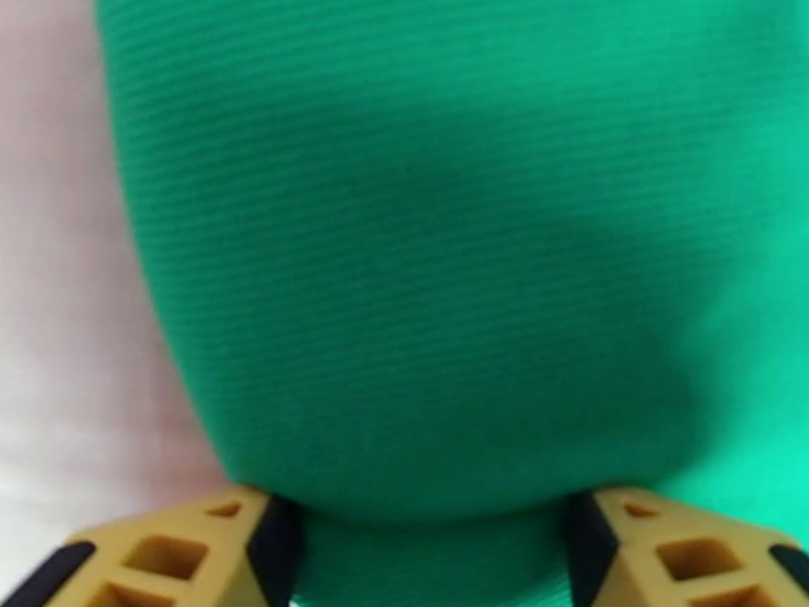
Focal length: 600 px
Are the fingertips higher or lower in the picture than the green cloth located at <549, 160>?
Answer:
lower
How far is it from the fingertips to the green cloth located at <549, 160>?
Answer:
59 millimeters
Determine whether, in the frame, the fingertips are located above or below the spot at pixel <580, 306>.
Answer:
below
